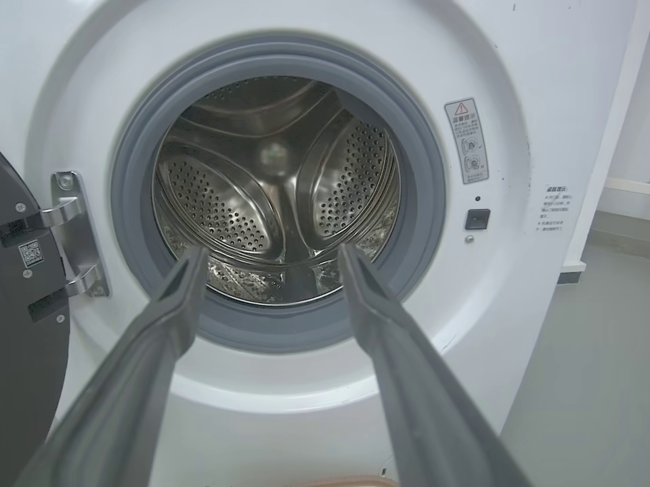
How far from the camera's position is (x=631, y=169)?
4.597 ft

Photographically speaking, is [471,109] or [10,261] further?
[471,109]

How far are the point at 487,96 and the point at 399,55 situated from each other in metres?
0.088

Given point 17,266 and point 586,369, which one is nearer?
point 17,266

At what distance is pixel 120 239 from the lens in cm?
31.6

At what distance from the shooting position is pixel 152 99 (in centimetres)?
26.7

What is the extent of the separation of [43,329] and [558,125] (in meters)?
0.492

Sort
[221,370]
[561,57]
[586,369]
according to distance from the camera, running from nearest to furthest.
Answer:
1. [561,57]
2. [221,370]
3. [586,369]

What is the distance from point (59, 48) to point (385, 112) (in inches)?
10.80

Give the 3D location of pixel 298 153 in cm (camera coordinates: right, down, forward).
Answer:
(-5.6, -18.6, 67.8)

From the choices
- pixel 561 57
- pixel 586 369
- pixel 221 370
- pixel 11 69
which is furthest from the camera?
pixel 586 369

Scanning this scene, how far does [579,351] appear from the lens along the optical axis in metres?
0.872

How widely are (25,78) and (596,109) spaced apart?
48.6 cm

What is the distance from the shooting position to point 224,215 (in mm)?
715

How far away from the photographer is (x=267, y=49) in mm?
264

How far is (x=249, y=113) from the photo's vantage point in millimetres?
618

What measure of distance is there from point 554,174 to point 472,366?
0.766ft

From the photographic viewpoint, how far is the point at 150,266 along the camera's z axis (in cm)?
33.5

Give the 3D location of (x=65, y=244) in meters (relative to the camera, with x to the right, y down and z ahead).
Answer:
(-0.266, 0.002, 0.305)

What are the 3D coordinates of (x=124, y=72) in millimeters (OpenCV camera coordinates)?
(-171, -147, 256)

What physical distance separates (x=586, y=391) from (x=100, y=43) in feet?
3.346

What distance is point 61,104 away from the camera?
0.835 feet
